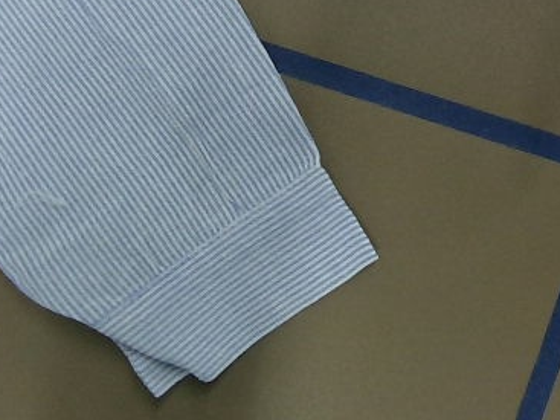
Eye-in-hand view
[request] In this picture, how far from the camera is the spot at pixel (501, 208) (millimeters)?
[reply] 272 millimeters, roughly.
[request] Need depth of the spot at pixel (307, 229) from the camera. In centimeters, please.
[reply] 26.8 centimeters or so.
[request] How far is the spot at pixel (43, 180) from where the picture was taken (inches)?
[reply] 10.6 inches.
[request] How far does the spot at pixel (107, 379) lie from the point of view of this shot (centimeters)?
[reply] Around 28.3 centimeters.
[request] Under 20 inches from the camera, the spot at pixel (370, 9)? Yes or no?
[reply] yes
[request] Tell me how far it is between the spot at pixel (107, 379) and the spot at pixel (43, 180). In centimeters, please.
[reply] ~8.2 centimeters
